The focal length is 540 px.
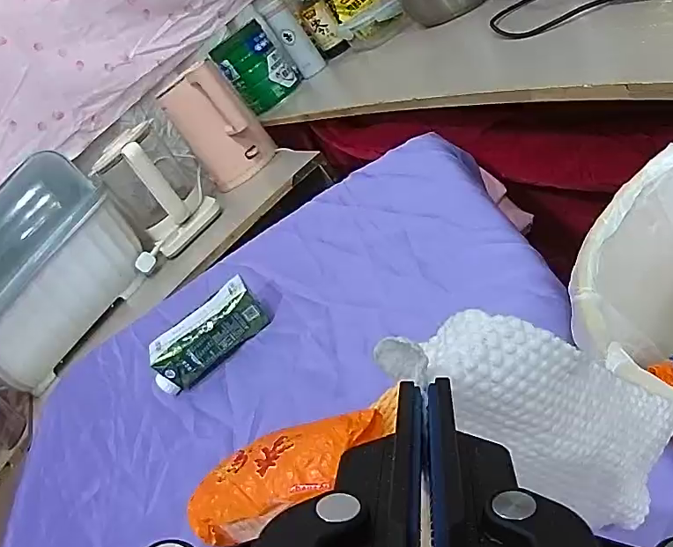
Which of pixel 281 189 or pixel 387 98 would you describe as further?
pixel 281 189

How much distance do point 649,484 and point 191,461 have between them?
0.349 metres

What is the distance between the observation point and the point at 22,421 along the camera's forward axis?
839mm

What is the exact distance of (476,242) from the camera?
0.427 metres

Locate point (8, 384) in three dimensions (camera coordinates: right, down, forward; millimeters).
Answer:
(-613, 201, 862)

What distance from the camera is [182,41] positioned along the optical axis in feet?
3.656

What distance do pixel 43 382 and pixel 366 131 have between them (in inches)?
28.98

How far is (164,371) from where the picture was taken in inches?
19.66

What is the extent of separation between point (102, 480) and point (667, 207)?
559 mm

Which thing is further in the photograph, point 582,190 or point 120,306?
point 120,306

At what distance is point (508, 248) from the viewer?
39.8cm

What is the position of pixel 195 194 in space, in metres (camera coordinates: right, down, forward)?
(-0.270, -0.147, 1.004)

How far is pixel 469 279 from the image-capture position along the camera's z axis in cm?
40.0

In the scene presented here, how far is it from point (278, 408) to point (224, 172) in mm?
710

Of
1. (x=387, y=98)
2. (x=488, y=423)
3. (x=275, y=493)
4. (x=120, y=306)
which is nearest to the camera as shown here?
(x=488, y=423)

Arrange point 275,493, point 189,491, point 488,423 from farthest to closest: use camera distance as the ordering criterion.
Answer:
point 189,491
point 275,493
point 488,423

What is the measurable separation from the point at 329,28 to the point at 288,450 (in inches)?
41.62

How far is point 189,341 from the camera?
49.8cm

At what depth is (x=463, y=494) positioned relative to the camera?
82mm

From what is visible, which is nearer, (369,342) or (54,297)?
(369,342)

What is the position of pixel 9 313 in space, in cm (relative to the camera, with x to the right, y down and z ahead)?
(-57.3, 6.9, 82.3)

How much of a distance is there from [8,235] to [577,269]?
3.051 ft

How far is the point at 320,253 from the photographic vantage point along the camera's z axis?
566 millimetres
